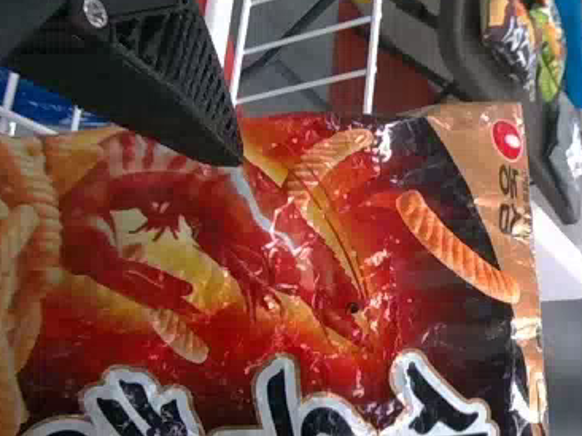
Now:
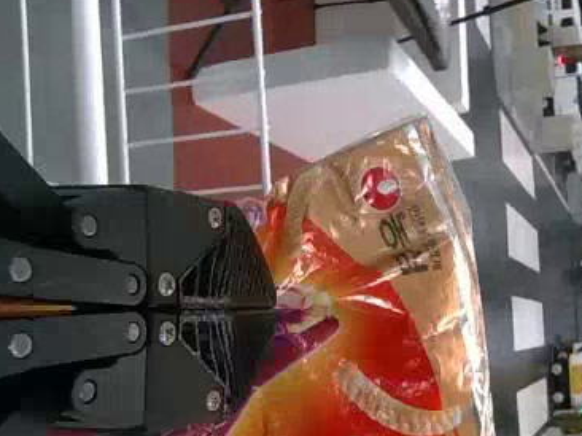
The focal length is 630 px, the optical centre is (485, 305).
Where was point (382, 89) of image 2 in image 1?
hidden
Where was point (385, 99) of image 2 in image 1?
hidden
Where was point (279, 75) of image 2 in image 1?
hidden
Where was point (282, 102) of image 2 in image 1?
hidden
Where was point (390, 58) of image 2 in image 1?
hidden
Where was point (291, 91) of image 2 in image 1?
hidden
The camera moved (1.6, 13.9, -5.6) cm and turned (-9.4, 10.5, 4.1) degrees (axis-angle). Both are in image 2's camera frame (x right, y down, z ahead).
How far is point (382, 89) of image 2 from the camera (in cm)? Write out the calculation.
Match in image 1: hidden, so can't triangulate
Depth by eye ~ 173.2 cm
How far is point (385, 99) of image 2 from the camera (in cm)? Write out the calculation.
Match in image 1: hidden, so can't triangulate
Depth by eye ~ 179.6 cm
